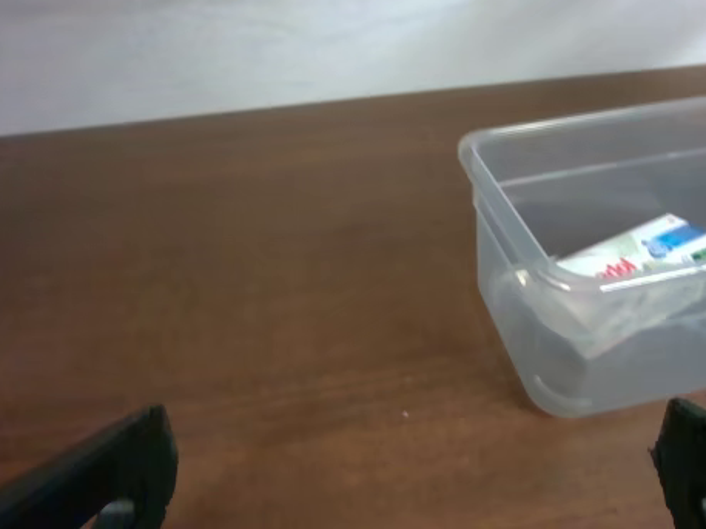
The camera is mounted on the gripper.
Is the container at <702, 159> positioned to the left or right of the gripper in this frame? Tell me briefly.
Hmm, right.
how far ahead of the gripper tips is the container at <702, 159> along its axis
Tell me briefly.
22.2 cm or so.
